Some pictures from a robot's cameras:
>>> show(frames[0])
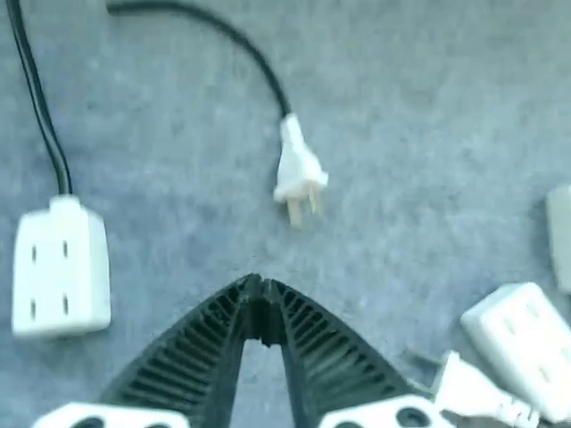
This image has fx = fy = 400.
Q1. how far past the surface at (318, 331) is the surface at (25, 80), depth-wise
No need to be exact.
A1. ~5 in

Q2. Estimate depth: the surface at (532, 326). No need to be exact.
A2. ~7 in

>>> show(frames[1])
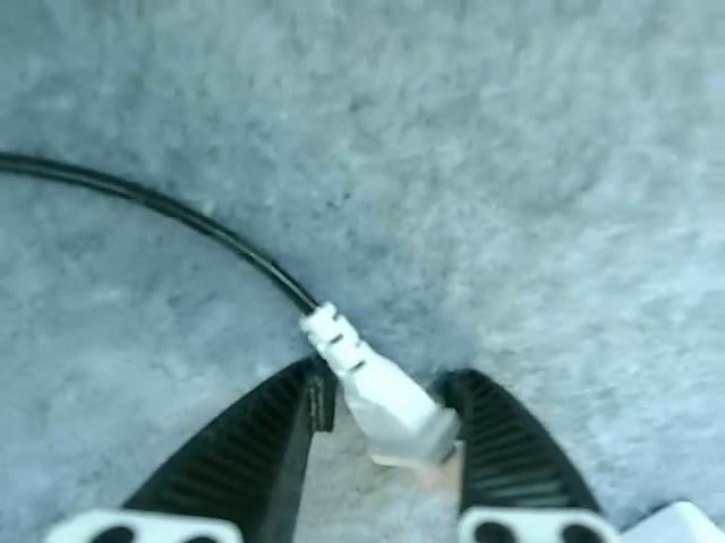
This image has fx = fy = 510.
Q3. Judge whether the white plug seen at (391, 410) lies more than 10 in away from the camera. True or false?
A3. False

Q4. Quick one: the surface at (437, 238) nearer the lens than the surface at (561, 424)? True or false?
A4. True

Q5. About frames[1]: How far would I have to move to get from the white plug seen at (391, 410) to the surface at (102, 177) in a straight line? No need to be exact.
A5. ~3 in

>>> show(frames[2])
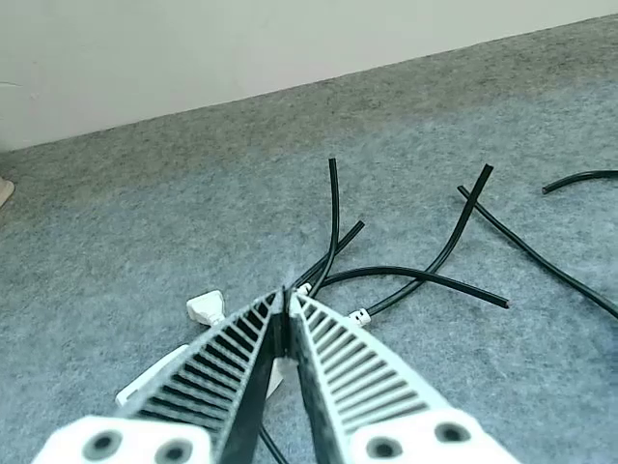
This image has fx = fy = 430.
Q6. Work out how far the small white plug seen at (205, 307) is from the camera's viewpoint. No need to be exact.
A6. ~11 in

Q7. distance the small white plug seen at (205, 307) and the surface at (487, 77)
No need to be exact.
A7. ~12 in

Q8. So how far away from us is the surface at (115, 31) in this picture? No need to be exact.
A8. ~17 in

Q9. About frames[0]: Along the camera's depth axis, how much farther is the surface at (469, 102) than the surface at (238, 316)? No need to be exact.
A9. ~5 in

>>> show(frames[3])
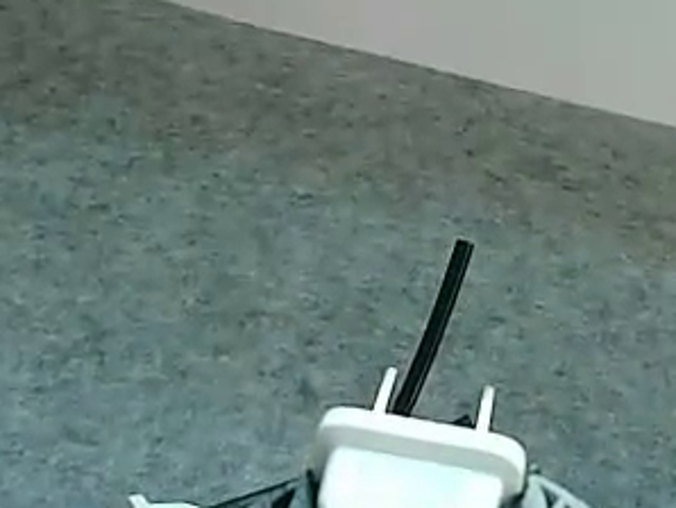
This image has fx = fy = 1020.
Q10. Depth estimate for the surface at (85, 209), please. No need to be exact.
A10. ~14 in

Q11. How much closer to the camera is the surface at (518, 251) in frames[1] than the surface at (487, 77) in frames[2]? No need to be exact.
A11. 11 in

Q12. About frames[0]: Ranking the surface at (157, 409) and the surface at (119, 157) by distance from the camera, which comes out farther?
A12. The surface at (119, 157)

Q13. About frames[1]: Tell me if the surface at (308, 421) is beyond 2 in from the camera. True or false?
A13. True

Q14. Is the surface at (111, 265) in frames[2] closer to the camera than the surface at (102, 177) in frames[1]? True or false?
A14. False

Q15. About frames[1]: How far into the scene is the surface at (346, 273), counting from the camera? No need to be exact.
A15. ~5 in

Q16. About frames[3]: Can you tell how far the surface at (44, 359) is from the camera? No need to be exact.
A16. ~11 in

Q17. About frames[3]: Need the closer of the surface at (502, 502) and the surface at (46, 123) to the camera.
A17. The surface at (502, 502)

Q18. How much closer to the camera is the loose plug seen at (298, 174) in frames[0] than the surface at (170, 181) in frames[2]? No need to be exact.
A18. 8 in

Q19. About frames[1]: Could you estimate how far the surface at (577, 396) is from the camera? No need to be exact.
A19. ~5 in

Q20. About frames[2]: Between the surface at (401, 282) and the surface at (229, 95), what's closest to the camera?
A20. The surface at (401, 282)

